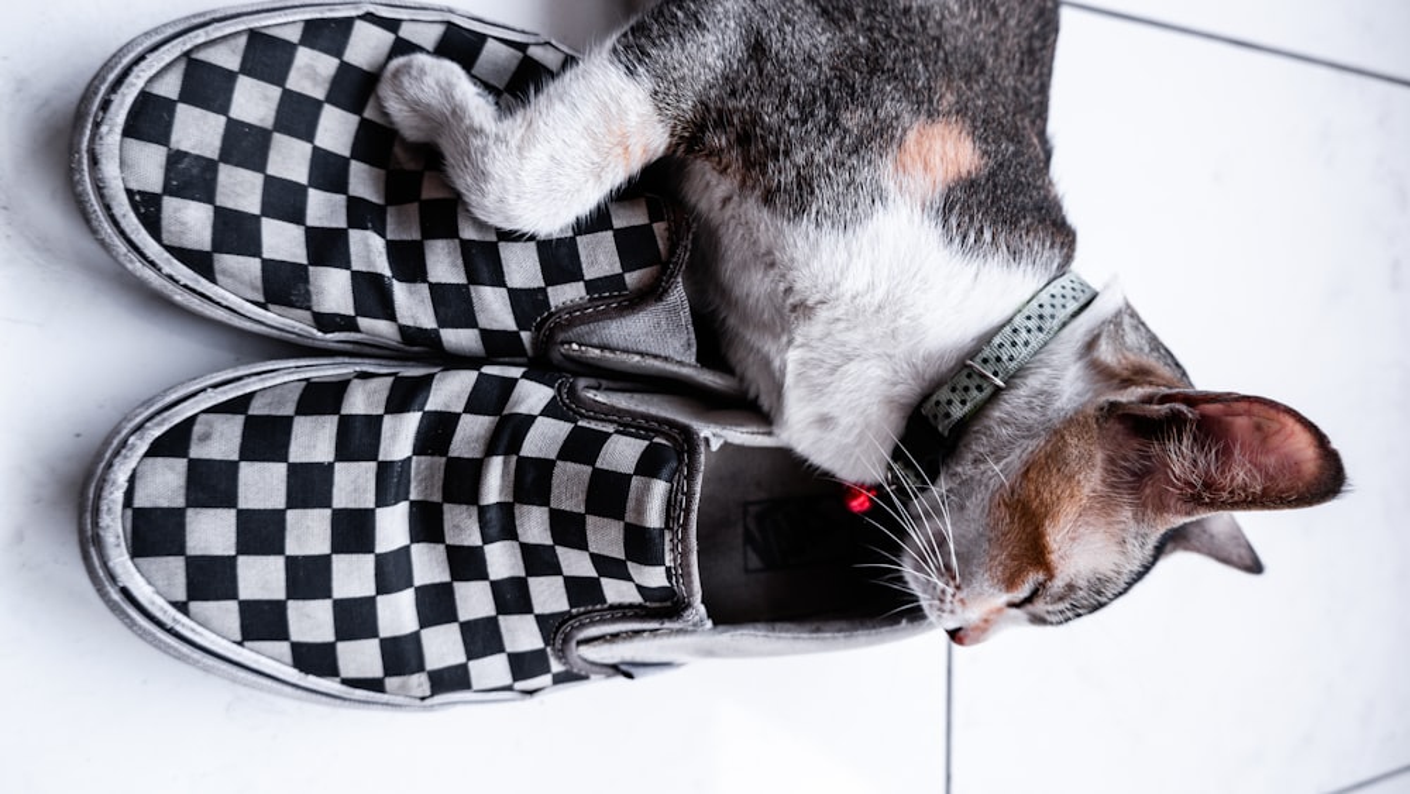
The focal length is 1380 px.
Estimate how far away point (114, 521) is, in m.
0.41
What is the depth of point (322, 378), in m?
0.44
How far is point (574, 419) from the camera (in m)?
0.43
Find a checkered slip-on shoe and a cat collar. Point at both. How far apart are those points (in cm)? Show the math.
Checkered slip-on shoe: at (471, 533), depth: about 42.8 cm
Cat collar: at (982, 380), depth: about 41.4 cm
Difference across the image: about 16.3 cm
Depth difference = 42.8 - 41.4 = 1.4 cm
Total distance = sqrt(difference across the image^2 + depth difference^2) = sqrt(16.3^2 + 1.4^2) = 16.4 cm
